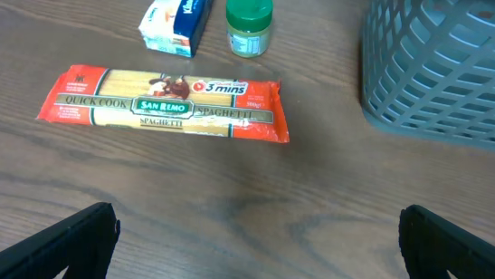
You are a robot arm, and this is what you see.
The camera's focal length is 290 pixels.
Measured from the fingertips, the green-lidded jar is 14.2 inches away.
